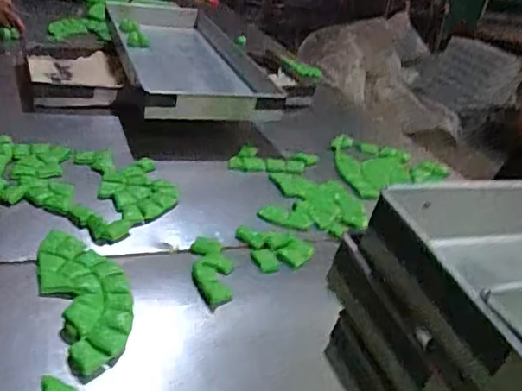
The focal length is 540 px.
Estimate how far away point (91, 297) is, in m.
0.77
